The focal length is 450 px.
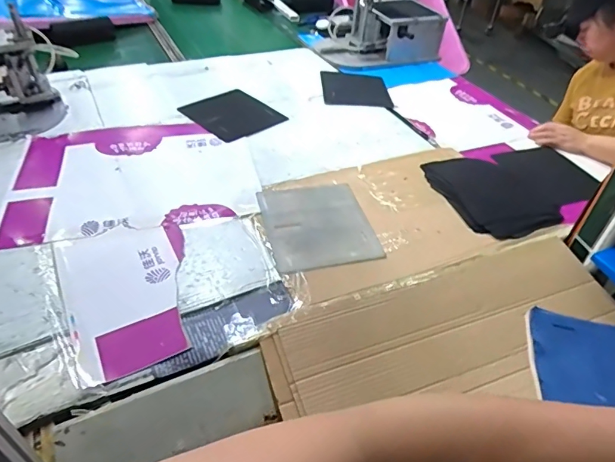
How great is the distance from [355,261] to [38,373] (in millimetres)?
502

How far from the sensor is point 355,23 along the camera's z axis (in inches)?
60.90

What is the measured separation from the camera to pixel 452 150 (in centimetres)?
109.7

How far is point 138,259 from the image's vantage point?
30.50 inches

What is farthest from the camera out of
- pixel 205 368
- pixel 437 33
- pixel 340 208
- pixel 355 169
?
pixel 437 33

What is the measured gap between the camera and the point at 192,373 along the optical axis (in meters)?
0.627

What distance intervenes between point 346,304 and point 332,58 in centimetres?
107.6

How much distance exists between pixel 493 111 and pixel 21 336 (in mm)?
1286

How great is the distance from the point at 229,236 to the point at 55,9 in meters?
1.137

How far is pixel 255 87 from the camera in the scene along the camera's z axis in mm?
1298

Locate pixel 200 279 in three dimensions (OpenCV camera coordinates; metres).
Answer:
(-0.176, 0.080, 0.753)

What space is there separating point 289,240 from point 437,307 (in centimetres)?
28.6

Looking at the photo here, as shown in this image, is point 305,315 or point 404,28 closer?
point 305,315

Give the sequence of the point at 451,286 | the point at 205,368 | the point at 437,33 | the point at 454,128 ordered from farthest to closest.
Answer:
the point at 437,33, the point at 454,128, the point at 451,286, the point at 205,368

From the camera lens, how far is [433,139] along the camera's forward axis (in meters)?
1.160

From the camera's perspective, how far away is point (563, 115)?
137.4 cm

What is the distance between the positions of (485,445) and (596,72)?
1369 millimetres

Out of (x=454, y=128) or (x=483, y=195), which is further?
(x=454, y=128)

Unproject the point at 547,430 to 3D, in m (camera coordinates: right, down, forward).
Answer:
(0.129, 0.107, 0.242)

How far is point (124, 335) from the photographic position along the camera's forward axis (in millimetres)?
671

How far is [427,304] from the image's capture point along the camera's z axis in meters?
0.709

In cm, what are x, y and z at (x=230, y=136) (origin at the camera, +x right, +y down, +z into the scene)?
(-18.3, -22.4, 108.0)

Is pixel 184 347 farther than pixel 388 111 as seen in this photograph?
No
